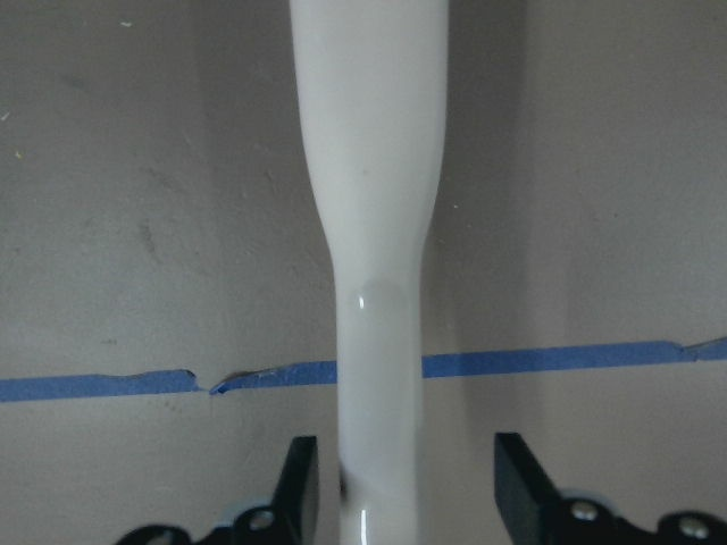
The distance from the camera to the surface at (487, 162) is 7.3 inches.
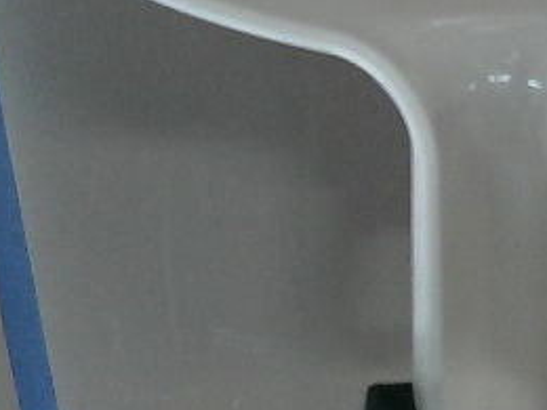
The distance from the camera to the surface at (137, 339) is 10.1 inches.
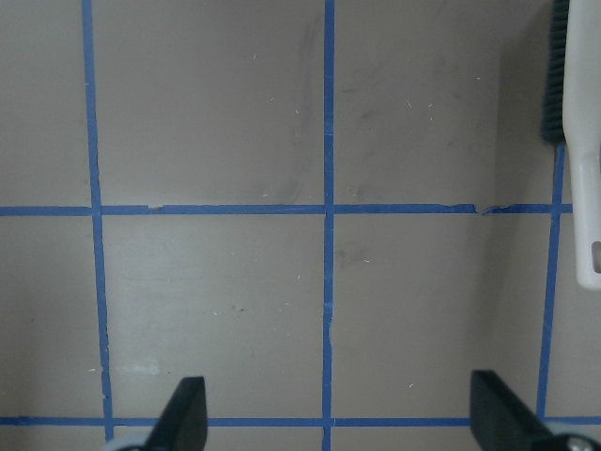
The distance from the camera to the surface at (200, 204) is 18.0 inches.
